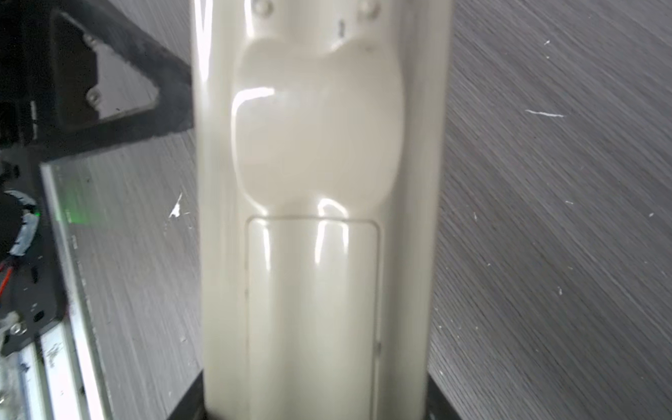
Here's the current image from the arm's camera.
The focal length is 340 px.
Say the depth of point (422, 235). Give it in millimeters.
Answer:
That's 64 mm.
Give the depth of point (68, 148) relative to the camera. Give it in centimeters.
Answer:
It's roughly 12.3 cm from the lens.
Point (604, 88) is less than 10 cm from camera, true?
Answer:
Nope
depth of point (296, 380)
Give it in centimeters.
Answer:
That's 6.5 cm.
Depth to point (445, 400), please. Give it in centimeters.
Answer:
Around 8.6 cm.
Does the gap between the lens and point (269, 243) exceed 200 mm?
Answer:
Nope
